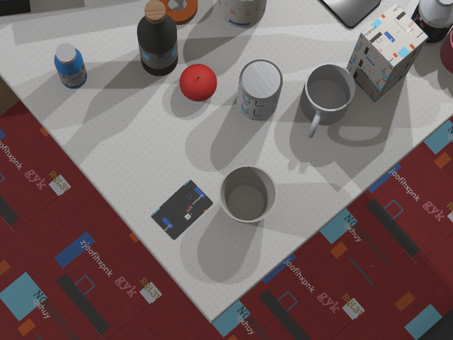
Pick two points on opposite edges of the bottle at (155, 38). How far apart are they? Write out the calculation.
Actual size ~ 5.8 cm
Edge pixels: (138, 39), (176, 37)
Size in pixels = sqrt((176 - 138)**2 + (39 - 37)**2) = 38 px
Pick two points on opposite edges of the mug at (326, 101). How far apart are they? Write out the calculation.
Actual size ~ 7.6 cm
Edge pixels: (301, 93), (347, 108)
Size in pixels = sqrt((347 - 301)**2 + (108 - 93)**2) = 48 px
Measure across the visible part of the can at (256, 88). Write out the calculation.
Actual size ~ 6.4 cm
Edge pixels: (238, 86), (280, 92)
Size in pixels = sqrt((280 - 238)**2 + (92 - 86)**2) = 42 px
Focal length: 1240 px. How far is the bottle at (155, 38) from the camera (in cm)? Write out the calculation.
Depth = focal length * actual size / size in pixels = 1240 * 5.8 / 38 = 189.3 cm
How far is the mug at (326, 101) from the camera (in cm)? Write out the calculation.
Depth = focal length * actual size / size in pixels = 1240 * 7.6 / 48 = 196.3 cm
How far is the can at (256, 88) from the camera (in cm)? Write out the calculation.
Depth = focal length * actual size / size in pixels = 1240 * 6.4 / 42 = 189.0 cm
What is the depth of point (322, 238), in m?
2.851
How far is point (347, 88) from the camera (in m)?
1.948
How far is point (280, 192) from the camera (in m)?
1.946
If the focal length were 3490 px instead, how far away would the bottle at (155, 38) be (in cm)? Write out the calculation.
Depth = focal length * actual size / size in pixels = 3490 * 5.8 / 38 = 532.7 cm
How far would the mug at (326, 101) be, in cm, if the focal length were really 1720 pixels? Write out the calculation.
Depth = focal length * actual size / size in pixels = 1720 * 7.6 / 48 = 272.3 cm
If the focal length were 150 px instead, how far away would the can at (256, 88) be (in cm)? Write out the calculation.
Depth = focal length * actual size / size in pixels = 150 * 6.4 / 42 = 22.9 cm
